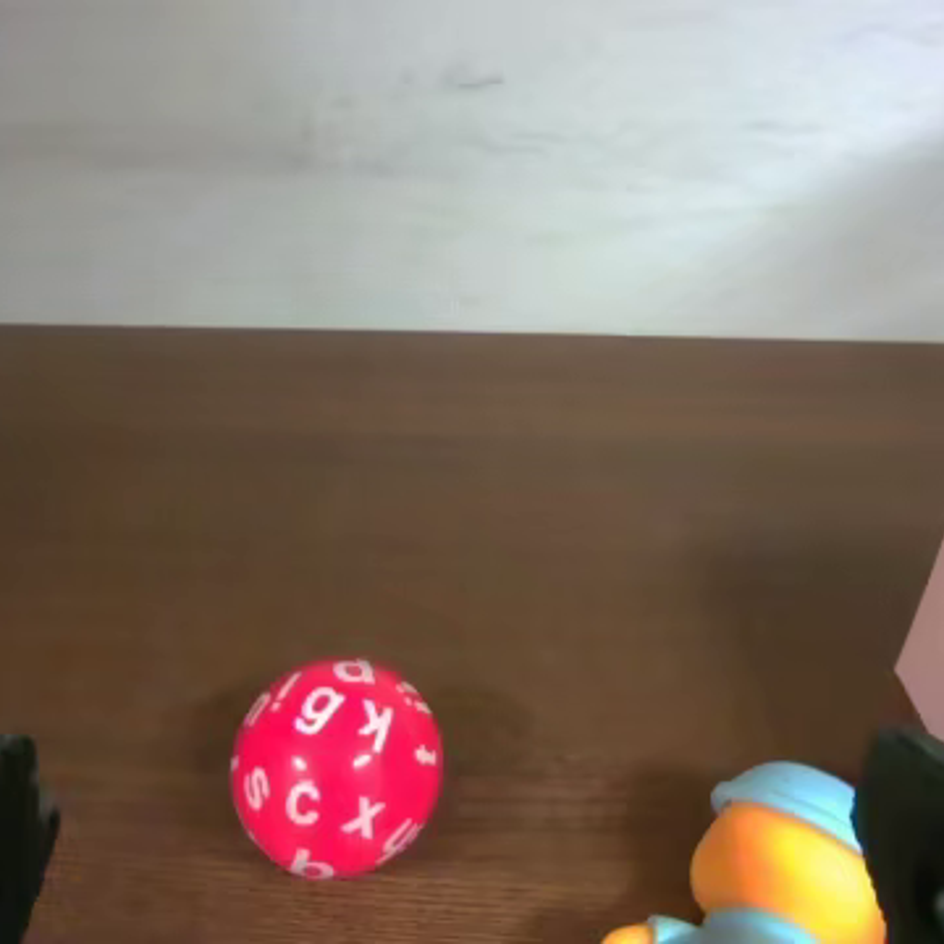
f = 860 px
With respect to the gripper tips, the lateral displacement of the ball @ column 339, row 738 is 3.2 centimeters left.
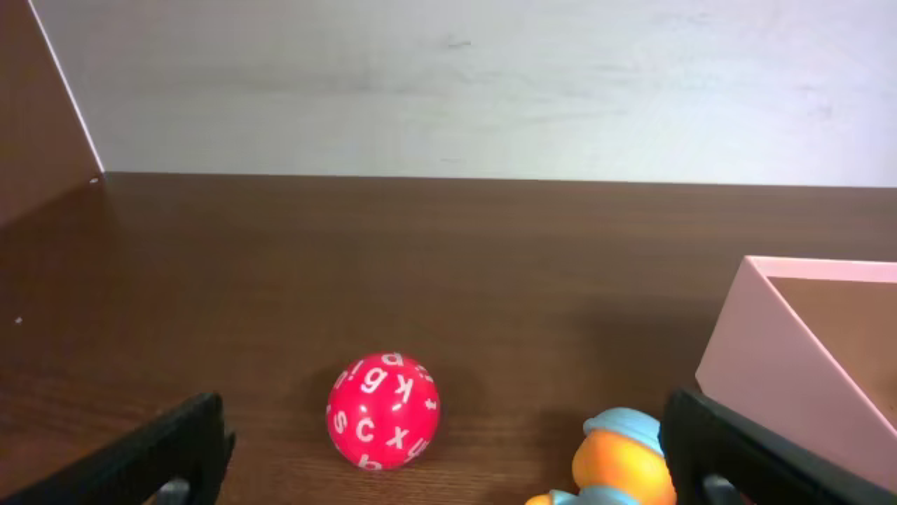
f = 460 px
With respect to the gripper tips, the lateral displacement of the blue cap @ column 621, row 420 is 9.0 centimeters right.
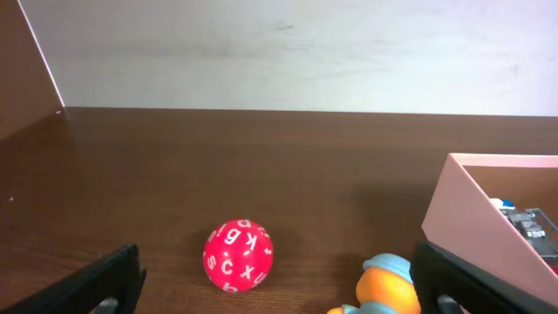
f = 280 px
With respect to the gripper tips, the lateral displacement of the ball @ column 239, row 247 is 3.4 centimeters left.
